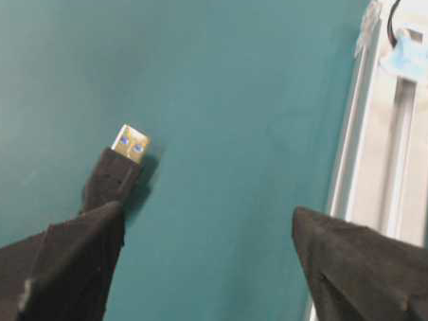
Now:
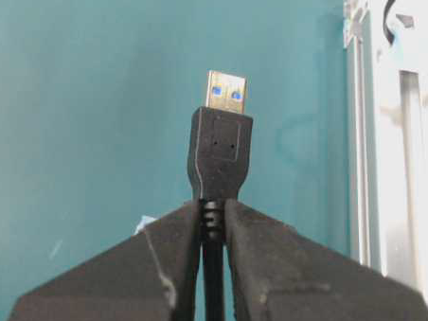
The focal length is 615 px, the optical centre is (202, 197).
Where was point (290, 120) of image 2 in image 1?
[286, 110]
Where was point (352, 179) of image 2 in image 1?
[335, 173]
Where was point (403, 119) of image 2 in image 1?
[394, 123]
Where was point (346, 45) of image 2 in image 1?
[356, 55]
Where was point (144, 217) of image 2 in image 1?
hidden
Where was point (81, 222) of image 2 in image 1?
[63, 158]
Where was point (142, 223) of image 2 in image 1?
hidden
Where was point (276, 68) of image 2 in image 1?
[283, 62]
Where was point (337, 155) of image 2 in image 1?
[325, 151]
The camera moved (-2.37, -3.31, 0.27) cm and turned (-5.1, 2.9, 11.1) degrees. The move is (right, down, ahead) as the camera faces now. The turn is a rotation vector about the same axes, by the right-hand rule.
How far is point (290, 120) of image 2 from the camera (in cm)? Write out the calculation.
Match in image 1: (286, 110)
Lens distortion: small
With the camera's turn undone = (286, 110) rotated by (5.1, -2.9, -11.1) degrees = (232, 42)
Shift in y = 42 - 120 = -78 px
Pixels from centre = 42 - 197 = -155 px
Depth = (focal length · move down - pixels from centre · move ahead) / shift = (615 · (-3.31) - (-155) · 0.27) / (-78) = (-2035.65 - (-41.85)) / (-78) = -1993.8 / (-78) = 25.6 cm
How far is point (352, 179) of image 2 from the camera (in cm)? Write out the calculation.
Match in image 1: (335, 173)
Lens distortion: small
With the camera's turn undone = (335, 173) rotated by (5.1, -2.9, -11.1) degrees = (292, 96)
Shift in y = 96 - 179 = -83 px
Pixels from centre = 96 - 197 = -101 px
Depth = (focal length · move down - pixels from centre · move ahead) / shift = (615 · (-3.31) - (-101) · 0.27) / (-83) = (-2035.65 - (-27.27)) / (-83) = -2008.38 / (-83) = 24.2 cm
